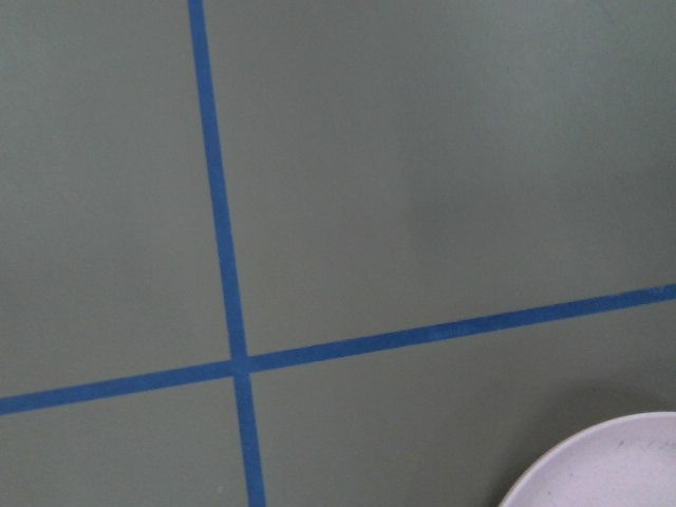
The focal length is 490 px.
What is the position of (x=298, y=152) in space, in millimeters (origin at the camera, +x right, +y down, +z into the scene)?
(-26, -66, 314)

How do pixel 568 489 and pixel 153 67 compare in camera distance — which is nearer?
pixel 568 489

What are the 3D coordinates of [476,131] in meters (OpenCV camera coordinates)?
(0.090, -0.082, 0.321)

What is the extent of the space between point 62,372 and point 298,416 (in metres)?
0.142

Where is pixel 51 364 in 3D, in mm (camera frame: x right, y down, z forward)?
(-170, 64, 290)

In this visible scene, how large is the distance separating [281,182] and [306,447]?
0.162m

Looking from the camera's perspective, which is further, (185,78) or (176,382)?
(185,78)

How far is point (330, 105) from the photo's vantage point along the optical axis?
319 millimetres

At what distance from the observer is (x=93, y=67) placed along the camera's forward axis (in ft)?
1.036

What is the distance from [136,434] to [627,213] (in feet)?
1.095

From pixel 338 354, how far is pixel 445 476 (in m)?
0.096

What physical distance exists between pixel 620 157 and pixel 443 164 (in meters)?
0.118

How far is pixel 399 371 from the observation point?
29.8 cm

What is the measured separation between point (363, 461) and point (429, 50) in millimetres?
265

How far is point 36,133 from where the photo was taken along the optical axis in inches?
12.15

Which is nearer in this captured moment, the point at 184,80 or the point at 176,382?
the point at 176,382

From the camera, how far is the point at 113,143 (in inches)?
12.19

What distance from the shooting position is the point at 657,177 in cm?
32.1

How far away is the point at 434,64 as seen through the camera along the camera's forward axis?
0.326 metres

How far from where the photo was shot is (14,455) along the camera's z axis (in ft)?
0.929

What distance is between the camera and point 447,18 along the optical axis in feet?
1.086
